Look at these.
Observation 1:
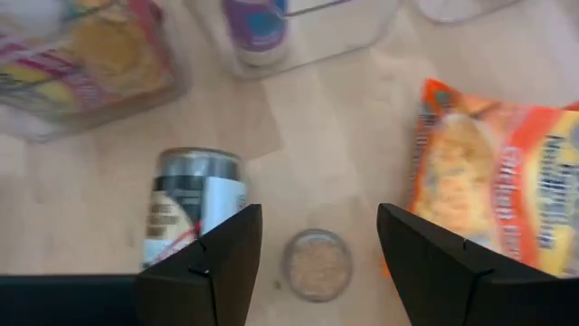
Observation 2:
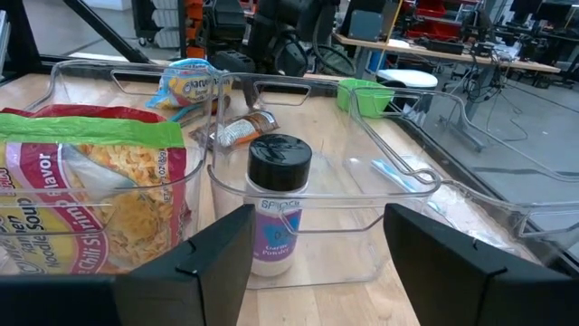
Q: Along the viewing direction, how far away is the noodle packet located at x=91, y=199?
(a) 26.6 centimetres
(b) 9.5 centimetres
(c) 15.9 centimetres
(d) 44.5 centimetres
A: (c)
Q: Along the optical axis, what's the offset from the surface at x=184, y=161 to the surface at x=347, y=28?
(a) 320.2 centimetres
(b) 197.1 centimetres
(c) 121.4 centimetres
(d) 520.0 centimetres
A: (b)
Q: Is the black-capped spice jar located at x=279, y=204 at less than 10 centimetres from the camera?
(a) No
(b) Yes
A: (a)
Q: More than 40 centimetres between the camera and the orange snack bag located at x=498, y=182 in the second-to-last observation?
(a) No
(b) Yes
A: (a)
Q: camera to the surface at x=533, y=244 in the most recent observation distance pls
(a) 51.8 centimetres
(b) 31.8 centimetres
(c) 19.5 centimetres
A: (b)
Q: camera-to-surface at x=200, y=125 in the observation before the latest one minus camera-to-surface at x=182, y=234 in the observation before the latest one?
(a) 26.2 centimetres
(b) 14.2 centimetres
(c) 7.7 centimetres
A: (c)
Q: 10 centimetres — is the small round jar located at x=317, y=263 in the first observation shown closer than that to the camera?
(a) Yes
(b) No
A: (b)
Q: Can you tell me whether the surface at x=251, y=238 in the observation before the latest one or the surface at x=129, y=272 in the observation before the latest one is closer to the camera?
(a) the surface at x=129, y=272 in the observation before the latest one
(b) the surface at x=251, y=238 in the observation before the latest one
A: (b)
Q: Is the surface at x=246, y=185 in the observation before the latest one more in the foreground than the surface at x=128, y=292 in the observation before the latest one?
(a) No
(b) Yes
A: (a)
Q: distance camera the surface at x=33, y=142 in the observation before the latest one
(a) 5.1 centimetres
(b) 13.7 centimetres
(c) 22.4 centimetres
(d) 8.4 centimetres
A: (c)
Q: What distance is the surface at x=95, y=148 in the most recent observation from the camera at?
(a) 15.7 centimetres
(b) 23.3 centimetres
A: (a)
